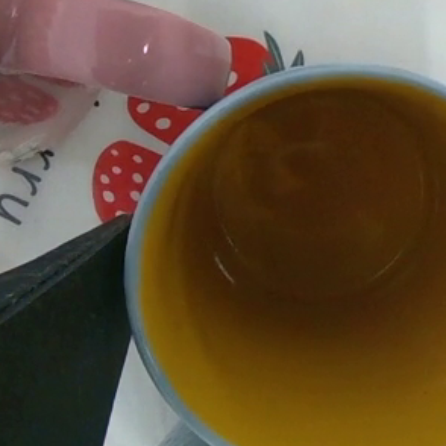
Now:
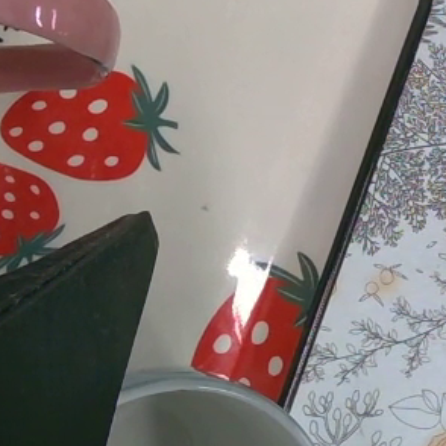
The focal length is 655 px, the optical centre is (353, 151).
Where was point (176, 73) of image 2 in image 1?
[313, 40]
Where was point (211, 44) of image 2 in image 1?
[354, 4]
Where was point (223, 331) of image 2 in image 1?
hidden
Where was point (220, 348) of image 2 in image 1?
hidden
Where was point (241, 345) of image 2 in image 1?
hidden
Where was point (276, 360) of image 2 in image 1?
hidden
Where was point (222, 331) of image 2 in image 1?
hidden
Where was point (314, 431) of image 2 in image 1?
hidden
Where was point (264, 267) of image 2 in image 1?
hidden
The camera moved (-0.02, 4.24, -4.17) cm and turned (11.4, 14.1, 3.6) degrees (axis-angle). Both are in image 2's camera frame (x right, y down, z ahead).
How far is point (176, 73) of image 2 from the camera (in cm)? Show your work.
In image 1: (313, 40)
Lens distortion: small
Without the rotation = (313, 40) rotated by (-11.4, -14.1, -3.6) degrees = (143, 178)
Parallax in y = 178 − 73 = 105 px
Pixels from centre = 178 − 151 = 27 px
Depth = (focal length × move down − pixels from centre × move ahead) / parallax = (655 × 4.24 − 27 × (-4.17)) / 105 = (2777.2 − (-112.59)) / 105 = 2889.79 / 105 = 27.5 cm
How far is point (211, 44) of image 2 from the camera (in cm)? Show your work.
In image 1: (354, 4)
Lens distortion: small
Without the rotation = (354, 4) rotated by (-11.4, -14.1, -3.6) degrees = (186, 140)
Parallax in y = 140 − 44 = 96 px
Pixels from centre = 140 − 151 = -11 px
Depth = (focal length × move down − pixels from centre × move ahead) / parallax = (655 × 4.24 − (-11) × (-4.17)) / 96 = (2777.2 − 45.87) / 96 = 2731.33 / 96 = 28.5 cm
